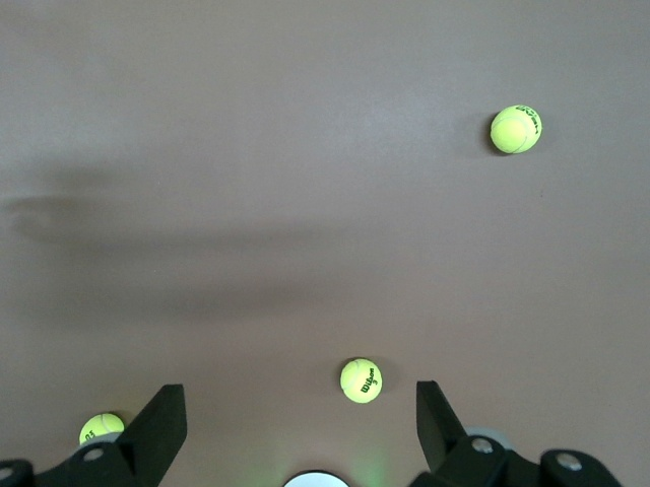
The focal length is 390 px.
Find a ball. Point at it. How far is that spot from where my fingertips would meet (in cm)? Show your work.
Where the fingertips would meet: pixel (301, 388), depth ≈ 16.4 cm
Ball: pixel (515, 131), depth ≈ 54.0 cm
Ahead = object depth − fingertip depth = 54.0 − 16.4 = 37.6 cm
Right of the fingertips ≈ 27.1 cm
Down from the fingertips ≈ -21.7 cm
Straight-line distance = √(ahead² + right² + down²) = √(37.6² + 27.1² + (-21.7)²) = 51.2 cm
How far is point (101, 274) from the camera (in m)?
0.66
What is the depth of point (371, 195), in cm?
61.7
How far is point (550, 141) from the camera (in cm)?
59.2
